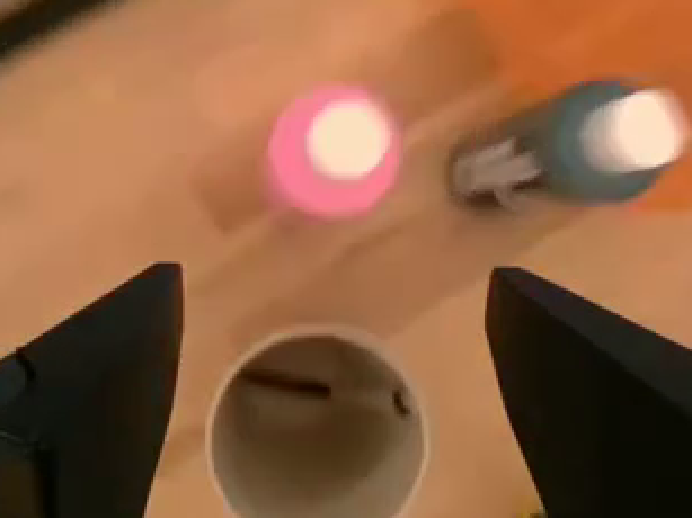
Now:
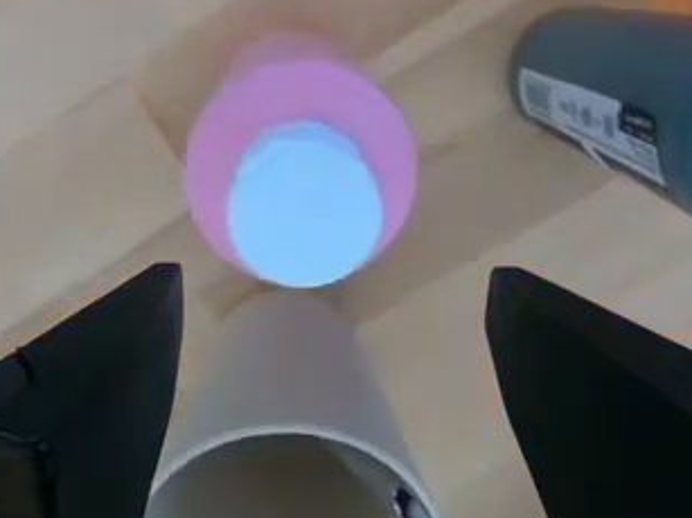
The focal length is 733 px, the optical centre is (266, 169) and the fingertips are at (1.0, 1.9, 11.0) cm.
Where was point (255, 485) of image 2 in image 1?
[275, 426]
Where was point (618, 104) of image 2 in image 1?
[513, 139]
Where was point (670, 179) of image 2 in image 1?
[543, 168]
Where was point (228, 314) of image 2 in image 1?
[247, 344]
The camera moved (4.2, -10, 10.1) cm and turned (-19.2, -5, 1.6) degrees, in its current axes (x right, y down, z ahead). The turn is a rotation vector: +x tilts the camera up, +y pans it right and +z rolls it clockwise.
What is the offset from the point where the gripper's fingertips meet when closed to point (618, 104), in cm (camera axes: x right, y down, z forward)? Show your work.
Match in image 1: (513, 139)
Lens distortion: small
Corrected for the turn = (513, 139) rotated by (19.2, 5, -1.6) degrees = (605, -136)
Shift in y = -136 − 104 = -240 px
Pixels from centre = -136 − 169 = -305 px
Depth = (focal length × move down − pixels from centre × move ahead) ÷ shift = (733 × (-10) − (-305) × 10.1) ÷ (-240) = (-7330 − (-3080.5)) ÷ (-240) = -4249.5 ÷ (-240) = 17.7 cm
Right of the camera = (x − centre x) × depth ÷ focal length = (618 − 266) × 17.7 ÷ 733 = 8.5 cm
Down from the camera = (y − centre y) × depth ÷ focal length = (104 − 169) × 17.7 ÷ 733 = -1.6 cm
From the fingertips = (right, down, depth) − fingertips = (8.5, -1.6, 17.7) − (1.0, 1.9, 11.0) = (7.5, -3.5, 6.7) cm
Between the fingers? no
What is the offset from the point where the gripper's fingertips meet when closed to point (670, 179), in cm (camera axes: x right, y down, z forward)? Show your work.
Match in image 1: (543, 168)
Lens distortion: small
Corrected for the turn = (543, 168) rotated by (19.2, 5, -1.6) degrees = (636, -103)
Shift in y = -103 − 179 = -282 px
Pixels from centre = -103 − 169 = -272 px
Depth = (focal length × move down − pixels from centre × move ahead) ÷ shift = (733 × (-10) − (-272) × 10.1) ÷ (-282) = (-7330 − (-2747.2)) ÷ (-282) = -4582.8 ÷ (-282) = 16.3 cm
Right of the camera = (x − centre x) × depth ÷ focal length = (670 − 266) × 16.3 ÷ 733 = 9.0 cm
Down from the camera = (y − centre y) × depth ÷ focal length = (179 − 169) × 16.3 ÷ 733 = 0.2 cm
From the fingertips = (right, down, depth) − fingertips = (9.0, 0.2, 16.3) − (1.0, 1.9, 11.0) = (8.0, -1.7, 5.3) cm
Between the fingers? no
